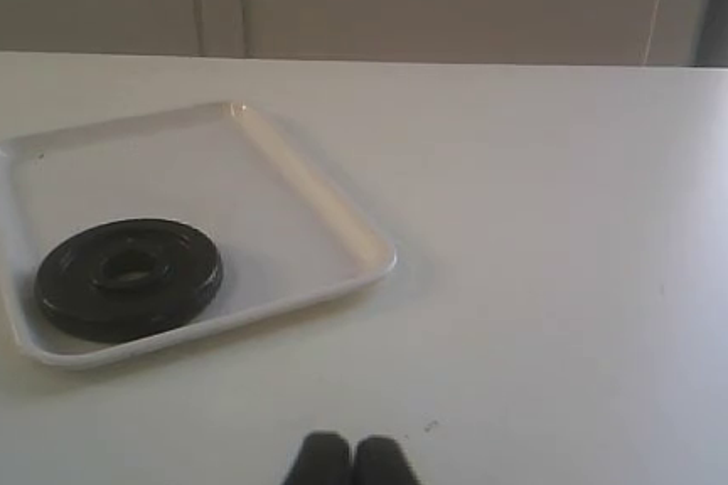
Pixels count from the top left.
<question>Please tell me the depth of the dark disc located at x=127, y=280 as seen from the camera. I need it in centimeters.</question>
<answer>The depth is 42.0 cm.</answer>
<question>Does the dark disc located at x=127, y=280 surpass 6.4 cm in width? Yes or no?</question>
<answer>Yes.</answer>
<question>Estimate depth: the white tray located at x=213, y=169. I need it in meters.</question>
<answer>About 0.551 m.</answer>
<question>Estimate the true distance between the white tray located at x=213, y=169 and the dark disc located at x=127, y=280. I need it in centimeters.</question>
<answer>Roughly 15.1 cm in a straight line.</answer>
